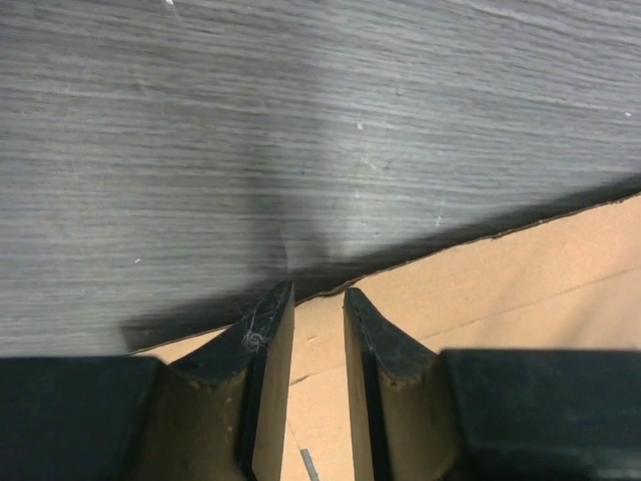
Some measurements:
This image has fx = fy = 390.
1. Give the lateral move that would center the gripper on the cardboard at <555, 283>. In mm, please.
123 mm to the right.
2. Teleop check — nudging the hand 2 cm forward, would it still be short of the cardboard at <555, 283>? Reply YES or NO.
YES.
